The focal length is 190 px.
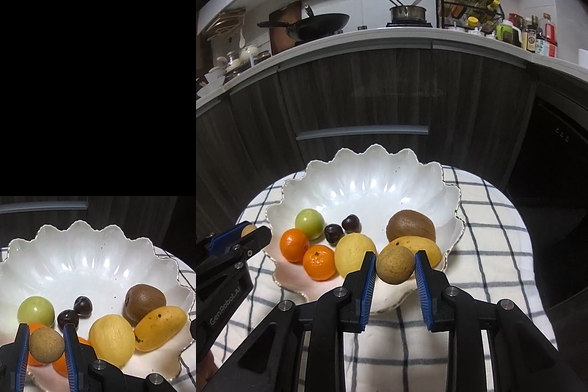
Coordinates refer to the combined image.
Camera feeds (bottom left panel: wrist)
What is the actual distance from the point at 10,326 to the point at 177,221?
0.808 meters

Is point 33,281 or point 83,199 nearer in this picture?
point 33,281

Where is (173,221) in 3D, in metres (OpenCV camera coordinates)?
(0.368, -0.316, 0.780)

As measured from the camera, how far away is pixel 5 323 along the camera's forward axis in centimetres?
20.4

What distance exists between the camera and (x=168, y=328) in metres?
0.218

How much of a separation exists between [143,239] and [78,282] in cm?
13.7

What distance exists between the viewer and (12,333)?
20.1 cm

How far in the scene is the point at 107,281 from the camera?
0.326 m

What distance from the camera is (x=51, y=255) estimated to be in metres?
0.305

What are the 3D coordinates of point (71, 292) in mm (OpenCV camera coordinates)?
(-43, -2, 300)

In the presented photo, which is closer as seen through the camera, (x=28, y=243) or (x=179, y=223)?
(x=28, y=243)

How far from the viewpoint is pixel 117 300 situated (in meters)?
0.302

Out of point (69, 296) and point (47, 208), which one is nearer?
point (69, 296)

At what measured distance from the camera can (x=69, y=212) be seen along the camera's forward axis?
680 millimetres

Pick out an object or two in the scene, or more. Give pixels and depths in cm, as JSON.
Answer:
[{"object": "small brown fruit", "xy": [47, 346], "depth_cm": 10.4}]

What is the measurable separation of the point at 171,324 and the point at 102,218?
2.085ft

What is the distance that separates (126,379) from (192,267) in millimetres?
776

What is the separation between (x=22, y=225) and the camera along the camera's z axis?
65.8 cm
